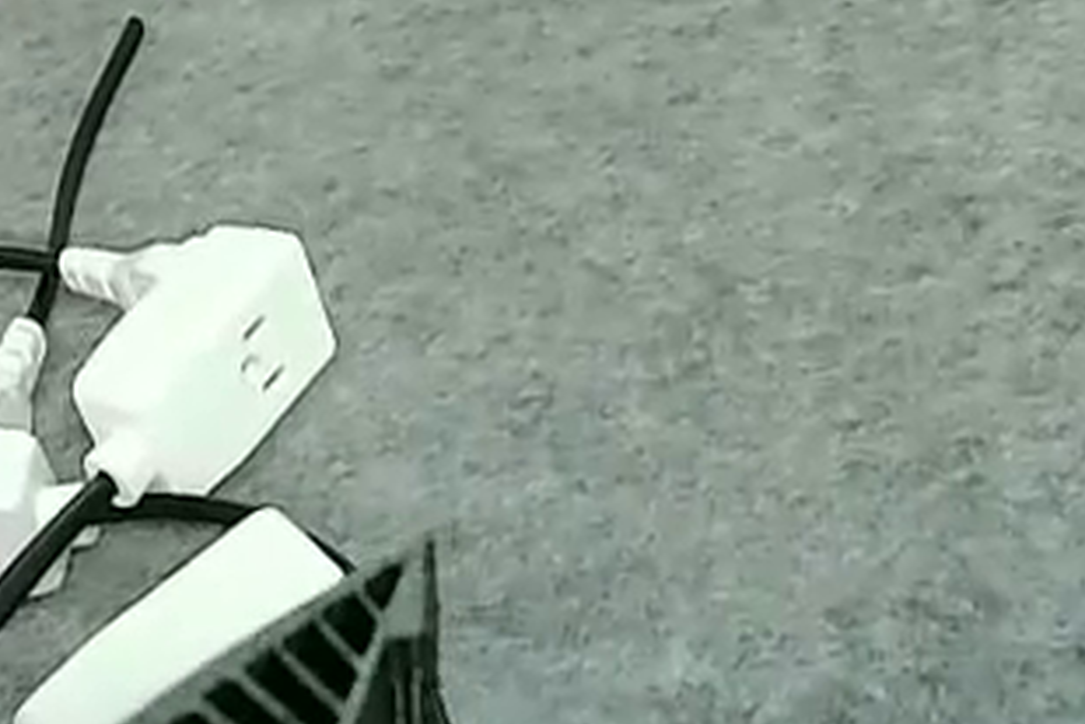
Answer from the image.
**Which way should the camera pan to bring the plug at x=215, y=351 to the middle of the frame: right or left?
(a) left
(b) right**
a

**Which side edge of the image is the plug close to, left or right?
(a) right
(b) left**
b

